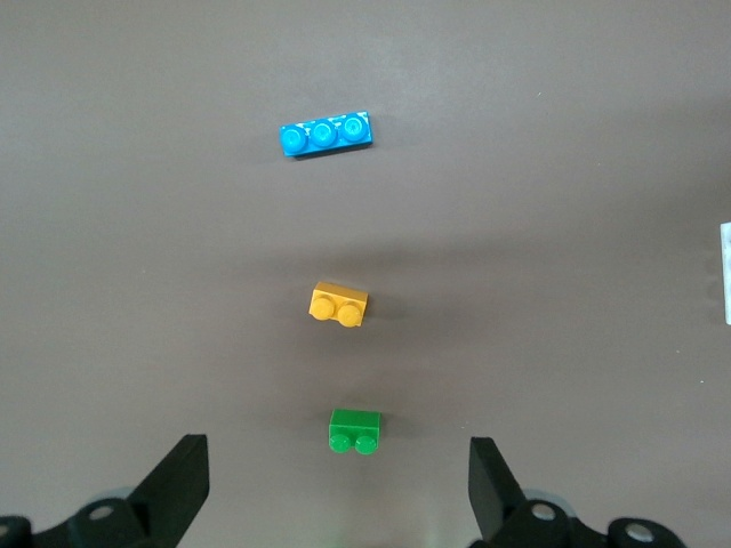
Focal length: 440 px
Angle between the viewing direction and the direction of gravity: 15 degrees
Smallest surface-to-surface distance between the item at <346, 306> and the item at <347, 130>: 15 centimeters
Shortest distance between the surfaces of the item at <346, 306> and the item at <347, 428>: 13 centimeters
